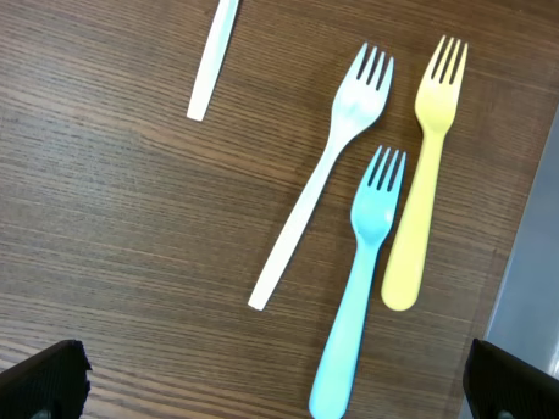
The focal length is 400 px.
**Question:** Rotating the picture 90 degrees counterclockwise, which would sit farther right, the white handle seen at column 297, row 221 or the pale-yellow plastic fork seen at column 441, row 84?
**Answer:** the white handle

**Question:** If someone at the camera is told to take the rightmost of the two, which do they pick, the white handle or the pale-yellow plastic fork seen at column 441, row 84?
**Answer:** the pale-yellow plastic fork

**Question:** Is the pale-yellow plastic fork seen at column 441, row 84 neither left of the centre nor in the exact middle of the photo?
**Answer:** yes

